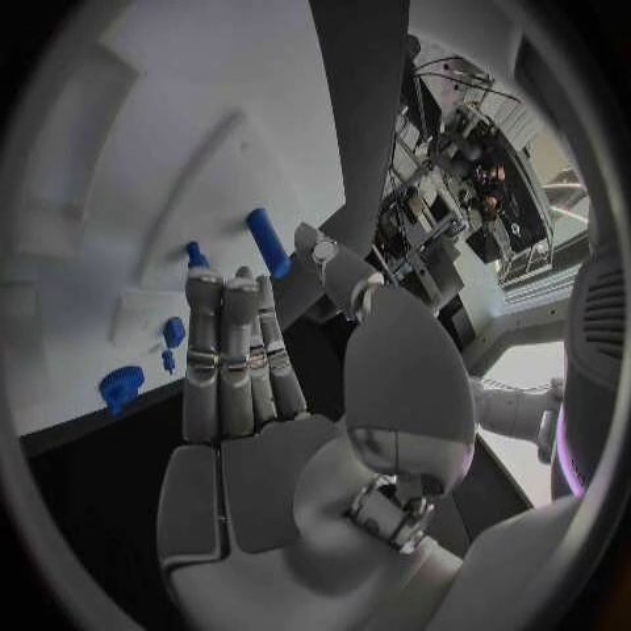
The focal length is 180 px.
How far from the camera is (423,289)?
106.7 cm

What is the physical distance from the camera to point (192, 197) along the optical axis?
0.075m

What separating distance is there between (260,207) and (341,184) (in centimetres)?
9.3

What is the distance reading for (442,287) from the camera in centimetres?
104.0

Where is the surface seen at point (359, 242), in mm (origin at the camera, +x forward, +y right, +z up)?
(392, 114, 135)

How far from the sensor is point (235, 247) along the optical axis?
5.41 inches

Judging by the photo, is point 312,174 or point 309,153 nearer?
point 309,153

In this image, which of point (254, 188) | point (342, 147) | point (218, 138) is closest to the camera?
point (218, 138)

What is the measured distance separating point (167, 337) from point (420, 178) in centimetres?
140.1

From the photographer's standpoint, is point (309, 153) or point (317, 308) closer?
point (309, 153)

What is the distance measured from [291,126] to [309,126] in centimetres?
1.4

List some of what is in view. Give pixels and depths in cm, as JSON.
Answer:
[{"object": "small blue peg", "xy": [195, 254], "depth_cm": 9.4}, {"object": "blue cylinder", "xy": [268, 242], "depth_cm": 11.3}]

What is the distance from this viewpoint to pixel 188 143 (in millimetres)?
54

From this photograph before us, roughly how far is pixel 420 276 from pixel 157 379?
131.8cm

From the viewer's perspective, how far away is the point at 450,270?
1.046 meters

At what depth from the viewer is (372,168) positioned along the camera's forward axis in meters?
0.172

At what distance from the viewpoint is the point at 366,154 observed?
0.475 ft

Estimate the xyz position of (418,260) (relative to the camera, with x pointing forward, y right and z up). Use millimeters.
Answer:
(1025, 718, 285)
